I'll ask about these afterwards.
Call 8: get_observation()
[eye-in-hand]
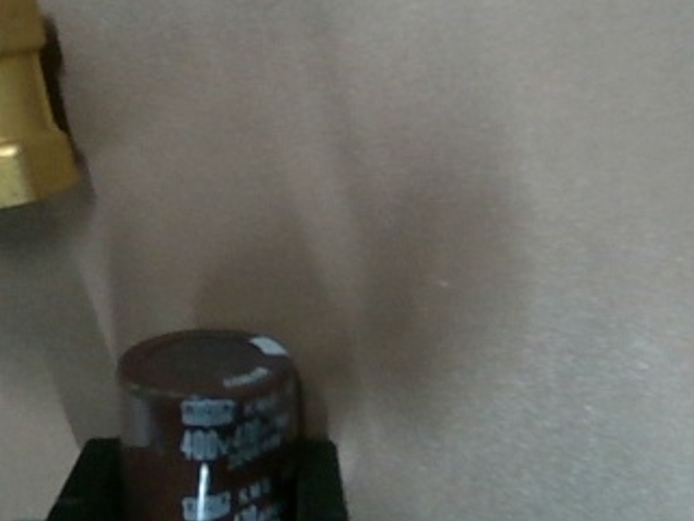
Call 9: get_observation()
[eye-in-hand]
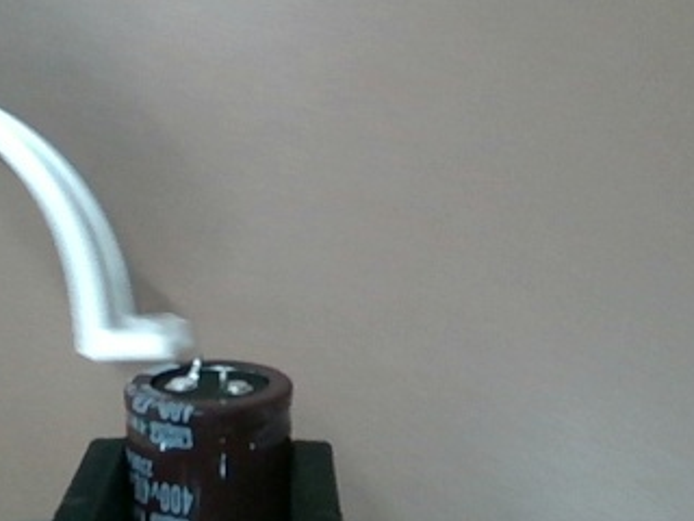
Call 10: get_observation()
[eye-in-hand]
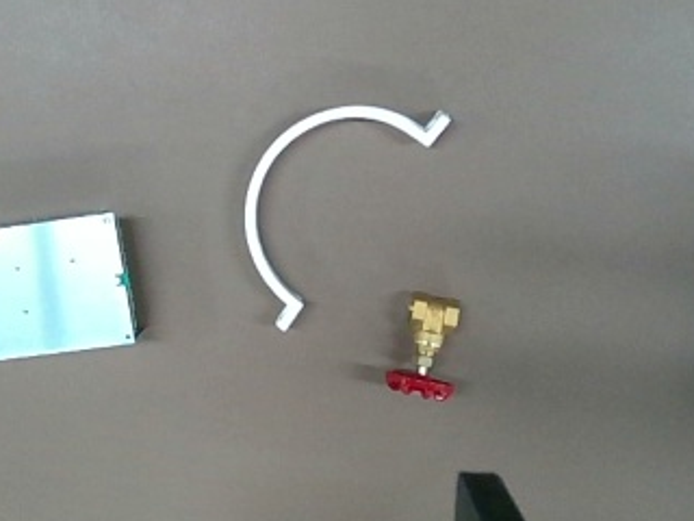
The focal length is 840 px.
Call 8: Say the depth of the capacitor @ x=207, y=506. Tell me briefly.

The camera is 13.6 cm from the capacitor @ x=207, y=506.

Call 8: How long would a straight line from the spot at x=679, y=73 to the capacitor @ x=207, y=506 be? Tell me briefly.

approx 10.4 cm

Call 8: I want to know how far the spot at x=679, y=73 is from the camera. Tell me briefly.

The spot at x=679, y=73 sits about 14.1 cm away.

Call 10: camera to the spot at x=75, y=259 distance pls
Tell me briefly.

Estimated at 60.1 cm.

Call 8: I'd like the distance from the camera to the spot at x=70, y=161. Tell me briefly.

Estimated at 13.8 cm.

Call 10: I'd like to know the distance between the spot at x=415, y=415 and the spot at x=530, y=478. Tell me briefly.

About 10.3 cm, straight-line.

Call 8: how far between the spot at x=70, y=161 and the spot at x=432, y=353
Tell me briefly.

Approximately 7.3 cm.

